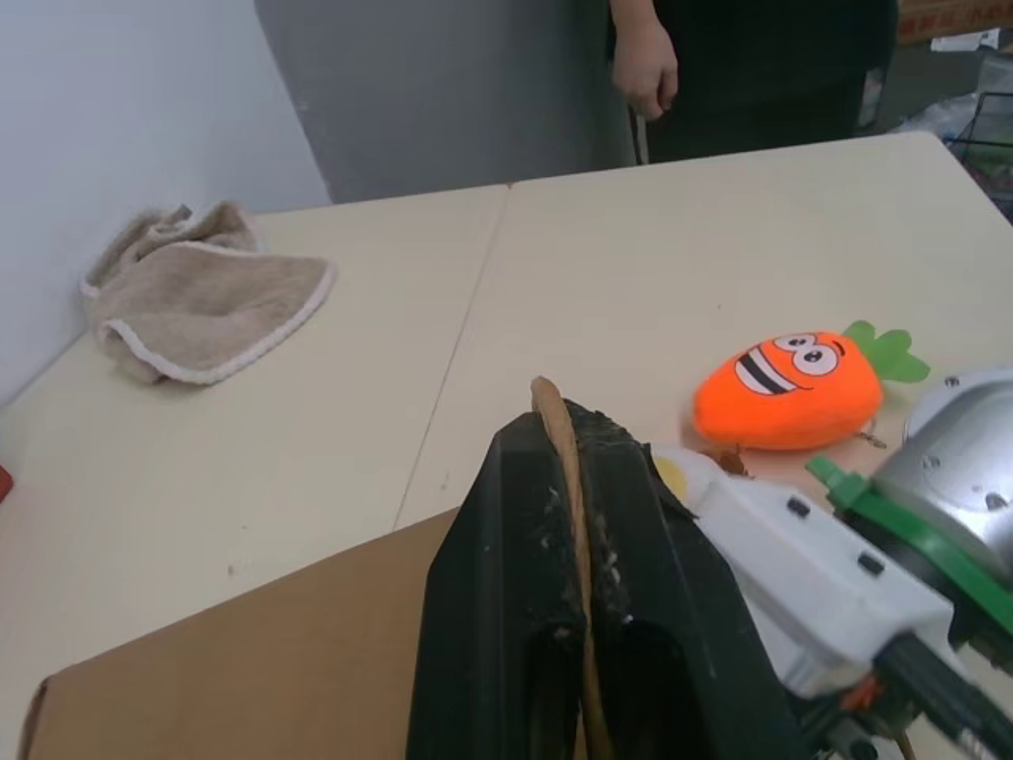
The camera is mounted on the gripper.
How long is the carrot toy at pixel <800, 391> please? 120 mm.
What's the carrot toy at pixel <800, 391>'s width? 58 mm.
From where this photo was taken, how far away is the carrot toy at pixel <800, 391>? 299 mm.
